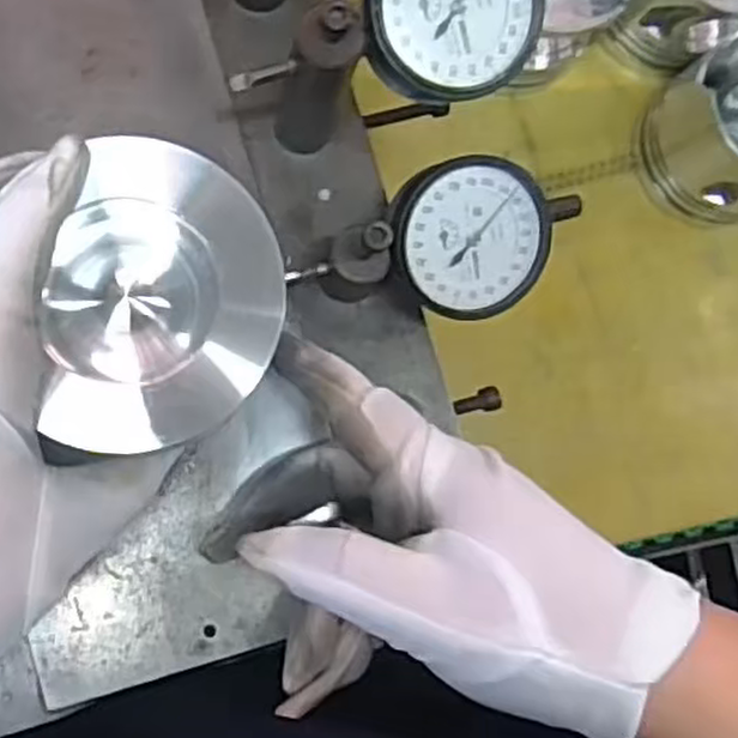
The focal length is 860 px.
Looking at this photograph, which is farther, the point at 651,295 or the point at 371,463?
the point at 651,295

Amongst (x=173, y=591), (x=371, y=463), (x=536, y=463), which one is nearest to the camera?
(x=371, y=463)

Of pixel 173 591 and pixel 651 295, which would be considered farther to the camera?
pixel 651 295

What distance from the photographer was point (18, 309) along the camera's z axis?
0.666 ft

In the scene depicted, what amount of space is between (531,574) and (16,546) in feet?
0.445

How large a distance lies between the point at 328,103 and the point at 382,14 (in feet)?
0.228

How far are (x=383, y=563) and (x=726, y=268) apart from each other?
0.373 meters

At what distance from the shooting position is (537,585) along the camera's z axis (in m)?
0.233

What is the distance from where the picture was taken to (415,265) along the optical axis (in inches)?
11.84

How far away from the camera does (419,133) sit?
50.9 cm

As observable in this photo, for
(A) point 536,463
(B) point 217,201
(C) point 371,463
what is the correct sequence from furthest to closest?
(A) point 536,463
(C) point 371,463
(B) point 217,201

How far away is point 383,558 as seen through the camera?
23.2 centimetres

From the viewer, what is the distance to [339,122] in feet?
1.097

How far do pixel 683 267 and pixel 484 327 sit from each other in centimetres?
11.9

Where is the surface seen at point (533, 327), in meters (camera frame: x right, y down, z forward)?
(0.089, -0.023, 0.506)

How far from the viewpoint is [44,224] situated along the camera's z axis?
0.210 metres

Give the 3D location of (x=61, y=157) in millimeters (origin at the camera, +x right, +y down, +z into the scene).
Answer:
(-81, -55, 215)

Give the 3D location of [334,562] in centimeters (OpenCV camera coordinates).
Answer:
(-1.0, 5.2, 23.0)

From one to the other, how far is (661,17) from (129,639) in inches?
16.48

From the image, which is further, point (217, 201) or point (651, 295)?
point (651, 295)

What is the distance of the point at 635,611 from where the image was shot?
24.0 centimetres

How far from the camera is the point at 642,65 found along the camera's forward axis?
52.6cm
